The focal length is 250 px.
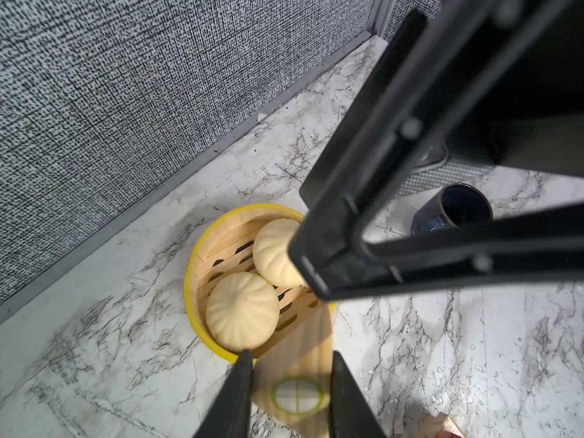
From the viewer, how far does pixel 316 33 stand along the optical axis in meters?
0.47

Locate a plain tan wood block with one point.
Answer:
(294, 364)

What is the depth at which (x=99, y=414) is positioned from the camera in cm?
24.9

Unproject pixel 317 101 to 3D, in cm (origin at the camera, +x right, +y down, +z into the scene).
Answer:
(4.8, -20.1, 45.5)

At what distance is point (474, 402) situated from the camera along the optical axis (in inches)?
10.99

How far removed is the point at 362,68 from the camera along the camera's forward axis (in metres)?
0.50

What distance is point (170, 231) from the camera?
0.34 m

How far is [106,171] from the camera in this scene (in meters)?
0.32

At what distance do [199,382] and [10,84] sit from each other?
317mm

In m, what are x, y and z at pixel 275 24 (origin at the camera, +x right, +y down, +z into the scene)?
(-0.025, -0.285, 0.391)

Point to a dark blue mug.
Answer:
(453, 210)

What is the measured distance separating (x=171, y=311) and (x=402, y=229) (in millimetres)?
328

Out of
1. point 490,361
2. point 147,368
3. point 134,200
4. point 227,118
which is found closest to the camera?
point 147,368

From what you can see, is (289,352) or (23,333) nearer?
(289,352)

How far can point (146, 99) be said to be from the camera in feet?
1.00

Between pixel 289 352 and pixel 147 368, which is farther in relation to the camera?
pixel 147 368

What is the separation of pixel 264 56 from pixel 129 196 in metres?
0.30

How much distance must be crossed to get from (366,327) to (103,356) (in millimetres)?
310

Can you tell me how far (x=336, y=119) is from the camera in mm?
441
